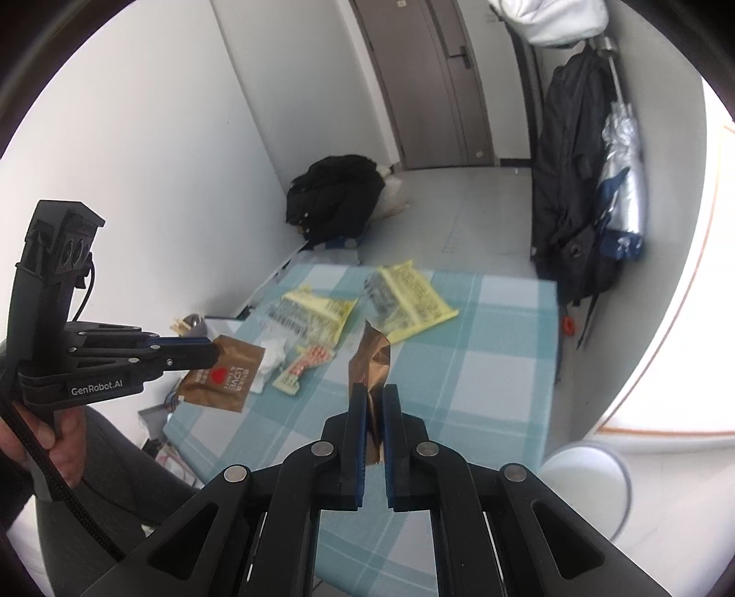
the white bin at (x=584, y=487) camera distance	352 millimetres
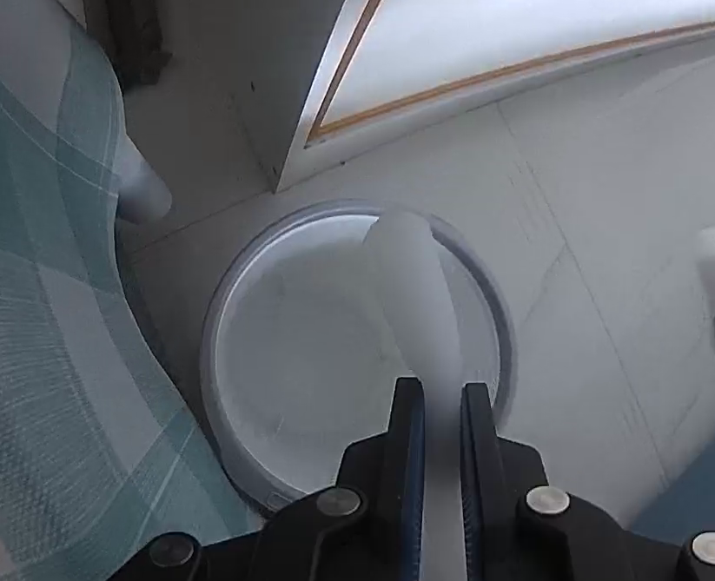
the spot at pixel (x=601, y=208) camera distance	627 millimetres
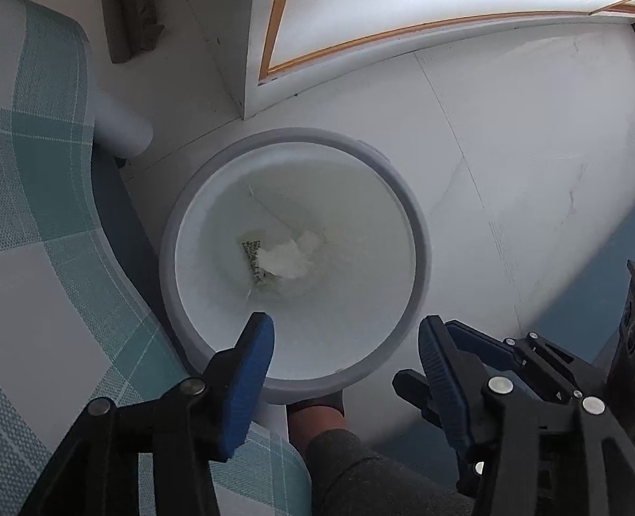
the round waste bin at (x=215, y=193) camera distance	234 millimetres
